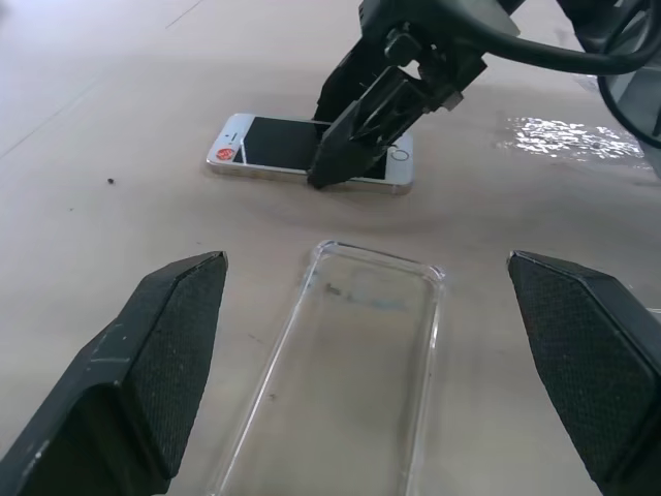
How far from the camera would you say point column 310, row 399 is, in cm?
13.3 cm

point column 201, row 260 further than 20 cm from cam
no

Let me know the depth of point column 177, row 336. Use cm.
7.1 cm

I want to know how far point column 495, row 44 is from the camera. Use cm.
14.0 cm

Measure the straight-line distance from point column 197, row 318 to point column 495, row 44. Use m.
0.133 m

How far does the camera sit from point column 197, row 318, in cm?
8.1 cm

